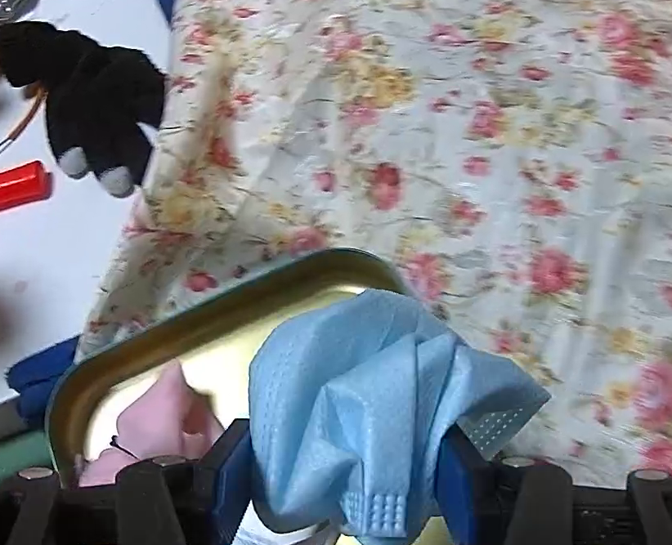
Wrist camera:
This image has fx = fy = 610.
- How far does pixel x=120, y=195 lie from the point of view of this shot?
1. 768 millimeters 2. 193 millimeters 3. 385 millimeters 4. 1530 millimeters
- 3
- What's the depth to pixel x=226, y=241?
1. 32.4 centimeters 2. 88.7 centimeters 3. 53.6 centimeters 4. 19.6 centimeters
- 1
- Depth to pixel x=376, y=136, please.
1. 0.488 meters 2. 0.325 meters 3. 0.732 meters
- 2
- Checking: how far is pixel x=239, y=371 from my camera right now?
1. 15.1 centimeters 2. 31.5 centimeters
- 2
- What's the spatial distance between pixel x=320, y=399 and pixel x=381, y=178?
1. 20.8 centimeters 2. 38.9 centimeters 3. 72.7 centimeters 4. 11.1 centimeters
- 1
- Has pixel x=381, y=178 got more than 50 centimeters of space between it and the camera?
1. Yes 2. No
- 2
